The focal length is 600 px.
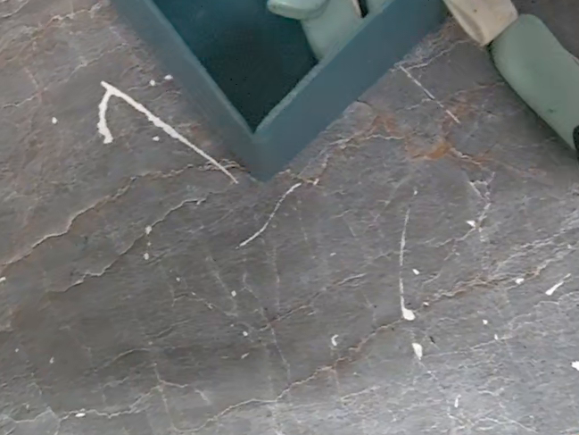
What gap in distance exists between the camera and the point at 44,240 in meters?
0.23

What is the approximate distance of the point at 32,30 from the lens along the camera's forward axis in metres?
0.25

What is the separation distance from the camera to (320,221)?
234mm

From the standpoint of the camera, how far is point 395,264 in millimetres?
231

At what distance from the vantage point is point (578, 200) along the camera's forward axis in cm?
23.6

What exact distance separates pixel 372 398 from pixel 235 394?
5.0 cm

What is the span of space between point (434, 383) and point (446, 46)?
0.403 feet

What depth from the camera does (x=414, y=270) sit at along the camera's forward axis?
0.23 meters

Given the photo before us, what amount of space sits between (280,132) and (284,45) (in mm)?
68

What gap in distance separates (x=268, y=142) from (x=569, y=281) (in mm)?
124

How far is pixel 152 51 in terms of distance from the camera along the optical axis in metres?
0.24

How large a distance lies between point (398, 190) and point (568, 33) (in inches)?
3.50

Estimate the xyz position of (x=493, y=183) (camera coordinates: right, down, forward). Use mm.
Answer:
(75, -12, 237)

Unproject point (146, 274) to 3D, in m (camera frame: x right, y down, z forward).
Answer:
(-0.057, 0.021, 0.229)

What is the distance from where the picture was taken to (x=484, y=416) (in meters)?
0.22

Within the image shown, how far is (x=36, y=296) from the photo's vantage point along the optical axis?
0.23 m

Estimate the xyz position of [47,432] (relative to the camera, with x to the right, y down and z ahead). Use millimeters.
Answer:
(-92, 76, 217)
